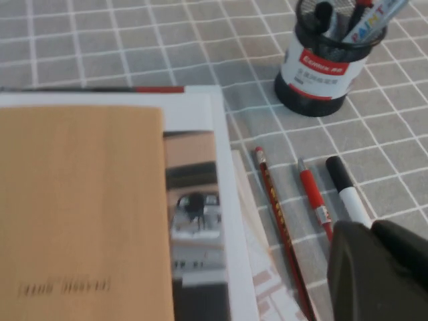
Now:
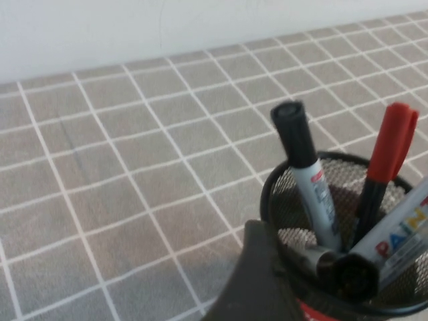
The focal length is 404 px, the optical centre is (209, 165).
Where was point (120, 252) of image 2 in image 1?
[218, 52]
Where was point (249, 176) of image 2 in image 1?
hidden
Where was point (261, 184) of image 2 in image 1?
hidden
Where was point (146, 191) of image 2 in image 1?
[235, 28]
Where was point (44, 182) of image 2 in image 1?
[179, 15]
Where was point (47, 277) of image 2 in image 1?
[180, 55]
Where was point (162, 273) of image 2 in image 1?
[240, 65]
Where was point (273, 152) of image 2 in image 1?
hidden
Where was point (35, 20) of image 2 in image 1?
out of view
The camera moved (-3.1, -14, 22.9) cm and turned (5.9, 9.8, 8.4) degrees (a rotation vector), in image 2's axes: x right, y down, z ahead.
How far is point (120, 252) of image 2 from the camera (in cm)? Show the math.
Same point in image 1: (218, 52)
Lens distortion: small
Corrected for the turn = (218, 52) rotated by (-5.9, -9.8, -8.4) degrees = (136, 99)
Parallax in y = 99 − 252 = -153 px
Pixels from centre = 99 − 165 = -66 px
Depth = (focal length × move down − pixels from centre × move ahead) ÷ parallax = (404 × (-14) − (-66) × 22.9) ÷ (-153) = (-5656 − (-1511.4)) ÷ (-153) = -4144.6 ÷ (-153) = 27.1 cm
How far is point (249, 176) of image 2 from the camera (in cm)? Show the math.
Same point in image 1: hidden, so can't triangulate
Estimated depth ≈ 34.0 cm
